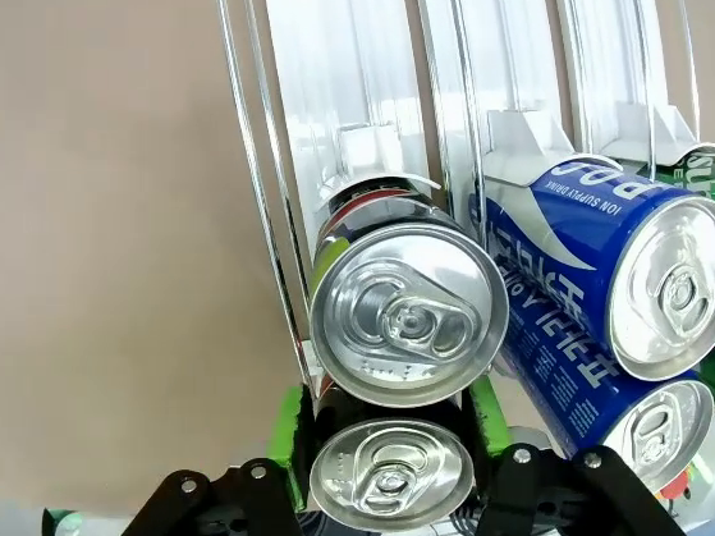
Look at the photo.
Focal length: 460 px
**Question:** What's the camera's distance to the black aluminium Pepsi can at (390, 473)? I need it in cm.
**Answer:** Roughly 12.4 centimetres.

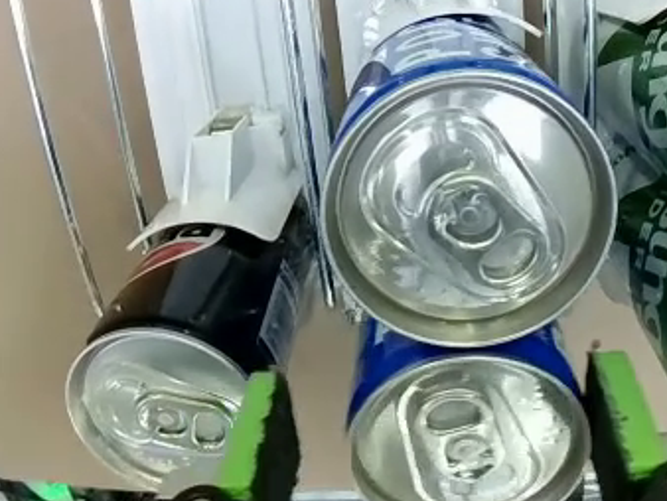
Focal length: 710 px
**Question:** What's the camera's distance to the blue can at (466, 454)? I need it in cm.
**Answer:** Roughly 14.4 centimetres.

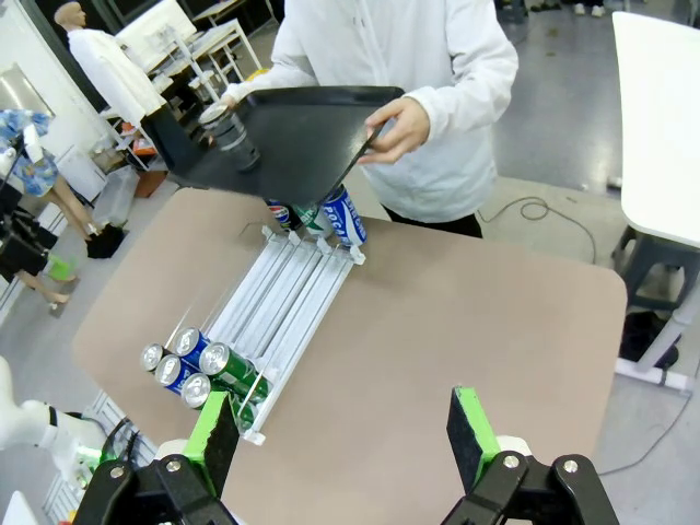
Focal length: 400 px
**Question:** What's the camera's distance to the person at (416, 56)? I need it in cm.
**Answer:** Roughly 56.7 centimetres.

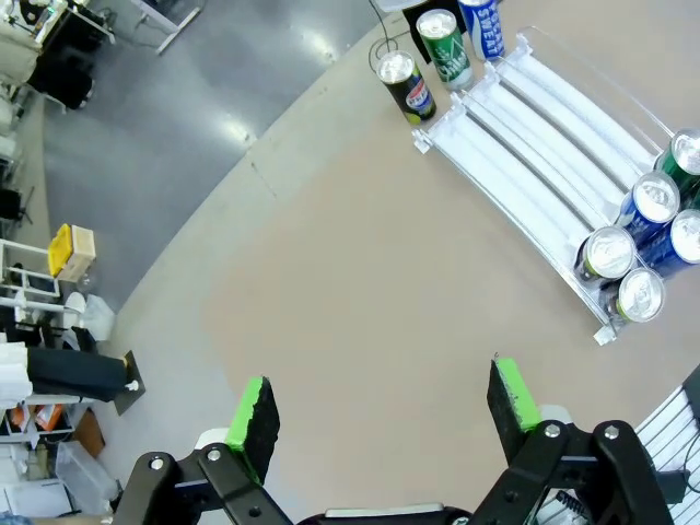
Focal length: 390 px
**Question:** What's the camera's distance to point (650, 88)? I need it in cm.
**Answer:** Roughly 41.8 centimetres.

